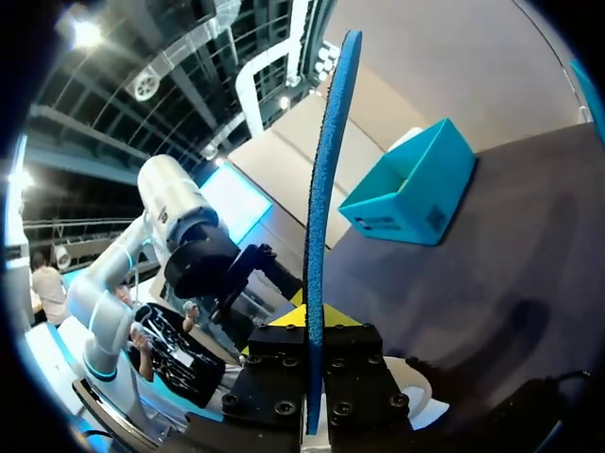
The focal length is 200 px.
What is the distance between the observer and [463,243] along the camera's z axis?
0.287 metres

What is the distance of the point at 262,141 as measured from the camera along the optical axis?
6.466 feet

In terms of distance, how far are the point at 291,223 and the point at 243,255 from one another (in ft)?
5.650

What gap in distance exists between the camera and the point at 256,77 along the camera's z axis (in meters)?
3.847

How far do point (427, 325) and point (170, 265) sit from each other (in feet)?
1.123

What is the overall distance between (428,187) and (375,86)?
1.773 meters

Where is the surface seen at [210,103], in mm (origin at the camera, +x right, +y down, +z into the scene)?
(-2570, -3136, 3589)

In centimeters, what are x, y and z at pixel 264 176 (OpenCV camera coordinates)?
(-51.4, -54.8, 187.9)

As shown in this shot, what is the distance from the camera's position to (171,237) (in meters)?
0.215

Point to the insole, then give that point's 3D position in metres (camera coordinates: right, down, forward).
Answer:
(326,189), at (0.004, -0.015, 0.070)

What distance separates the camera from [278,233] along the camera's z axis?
6.224ft

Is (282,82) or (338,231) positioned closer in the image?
(338,231)

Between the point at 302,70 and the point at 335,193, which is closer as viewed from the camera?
the point at 335,193

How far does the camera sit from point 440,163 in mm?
346

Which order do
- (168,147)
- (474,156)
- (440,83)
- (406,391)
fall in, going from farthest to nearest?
(168,147)
(440,83)
(474,156)
(406,391)

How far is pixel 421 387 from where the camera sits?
0.406 feet

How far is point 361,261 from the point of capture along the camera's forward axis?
22.90 inches

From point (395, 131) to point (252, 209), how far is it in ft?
5.601
